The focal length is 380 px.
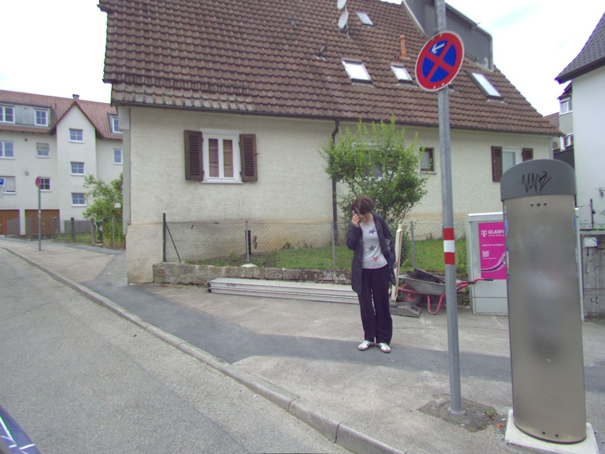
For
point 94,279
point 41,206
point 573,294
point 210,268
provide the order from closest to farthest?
1. point 573,294
2. point 210,268
3. point 94,279
4. point 41,206

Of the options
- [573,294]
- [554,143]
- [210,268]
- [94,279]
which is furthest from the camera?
[554,143]

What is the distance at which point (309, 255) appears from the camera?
8.29 m

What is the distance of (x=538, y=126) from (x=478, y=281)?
940cm

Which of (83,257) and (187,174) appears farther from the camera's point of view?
(83,257)

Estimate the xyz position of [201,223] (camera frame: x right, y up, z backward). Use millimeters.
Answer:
(-2299, 86, -8520)

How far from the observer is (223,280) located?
7188 millimetres

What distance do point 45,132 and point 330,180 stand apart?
31002 millimetres

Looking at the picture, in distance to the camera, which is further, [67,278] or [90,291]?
[67,278]

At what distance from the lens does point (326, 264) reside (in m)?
7.13

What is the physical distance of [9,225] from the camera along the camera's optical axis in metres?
29.8

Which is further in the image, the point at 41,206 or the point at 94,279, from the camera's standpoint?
the point at 41,206

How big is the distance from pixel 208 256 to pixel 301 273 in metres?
2.56

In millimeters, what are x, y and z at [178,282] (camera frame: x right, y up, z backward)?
(-2589, -1135, -7835)

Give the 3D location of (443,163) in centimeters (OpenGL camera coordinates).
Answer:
(422, 185, -1138)

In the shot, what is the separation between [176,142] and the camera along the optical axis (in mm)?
8507

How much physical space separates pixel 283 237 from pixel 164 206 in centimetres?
284

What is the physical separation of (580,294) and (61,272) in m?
10.7

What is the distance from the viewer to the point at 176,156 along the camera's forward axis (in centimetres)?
848

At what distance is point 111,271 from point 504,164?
11970mm

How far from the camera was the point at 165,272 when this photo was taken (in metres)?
7.96

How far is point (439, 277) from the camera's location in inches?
232

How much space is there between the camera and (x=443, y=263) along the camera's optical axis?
6760 millimetres
